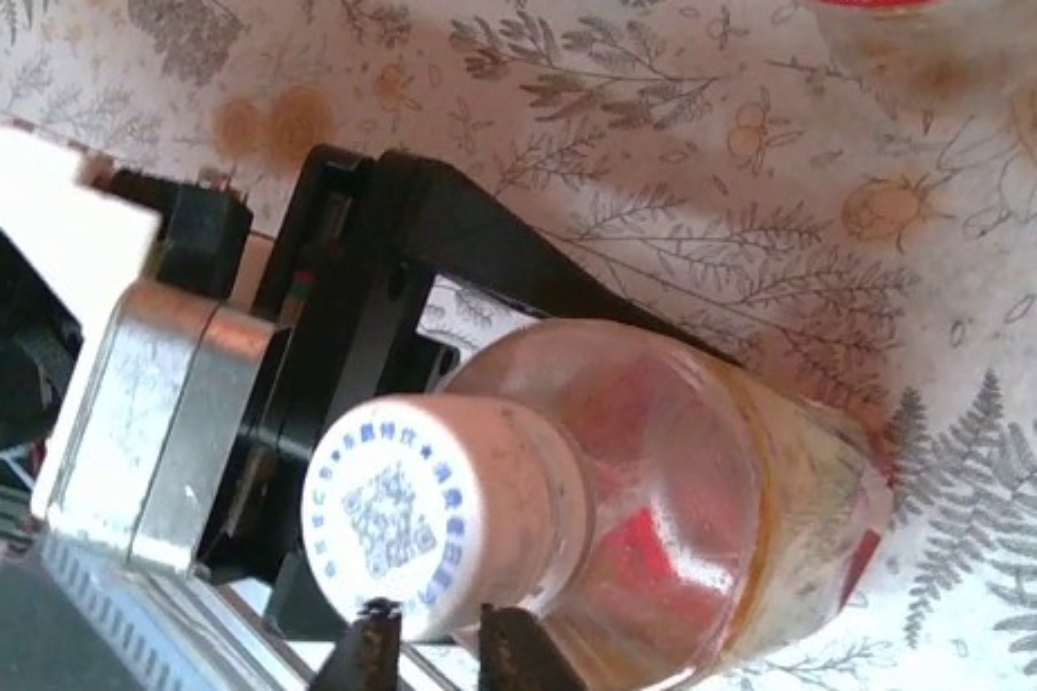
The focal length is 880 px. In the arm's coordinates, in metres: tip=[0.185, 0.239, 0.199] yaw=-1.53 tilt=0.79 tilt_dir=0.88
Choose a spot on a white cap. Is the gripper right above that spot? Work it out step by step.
White cap: pixel (445, 503)
Going straight down, the gripper lands at: (547, 606)
Offset right in the image ≈ -0.001 m
Offset up in the image ≈ 0.016 m
Image right, in the arm's axes = (cos(yaw), sin(yaw)) = (cos(-1.53), sin(-1.53)) = (0.041, -0.999)
Image up, in the arm's axes = (-sin(yaw), cos(yaw)) = (0.999, 0.041)
Move = offset right × image right + offset up × image up = -0.001 × (0.041, -0.999) + 0.016 × (0.999, 0.041) = (0.016, 0.002) m
Goal = tip + move = (0.185, 0.239) + (0.016, 0.002) = (0.201, 0.241) m
Distance to move = √(0.016² + 0.002²) = 0.016 m
Lined up (within 0.02 m)? 0.016 < 0.02, so yes
